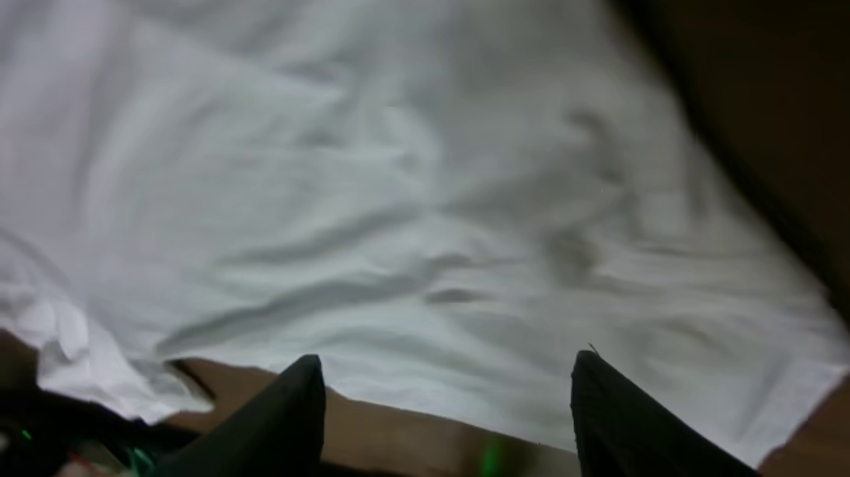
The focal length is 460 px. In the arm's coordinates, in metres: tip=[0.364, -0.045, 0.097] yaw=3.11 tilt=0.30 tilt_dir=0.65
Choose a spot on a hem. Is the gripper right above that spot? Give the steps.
Hem: pixel (673, 394)
Going straight down, the gripper lands at: (508, 160)
Error right in the image ≈ 0.097 m
Error up in the image ≈ -0.128 m
Image right, in the arm's axes = (cos(yaw), sin(yaw)) = (cos(3.11), sin(3.11)) = (-1.000, 0.032)
Image up, in the arm's axes = (-sin(yaw), cos(yaw)) = (-0.032, -1.000)
Move = error right × image right + error up × image up = 0.097 × (-1.000, 0.032) + (-0.128) × (-0.032, -1.000) = (-0.093, 0.131) m
Target = tip + move = (0.364, -0.045) + (-0.093, 0.131) = (0.271, 0.086) m
Length of the move = √((-0.093)² + 0.131²) = 0.161 m
Lined up (within 0.02 m)? 0.161 ≥ 0.02, so no
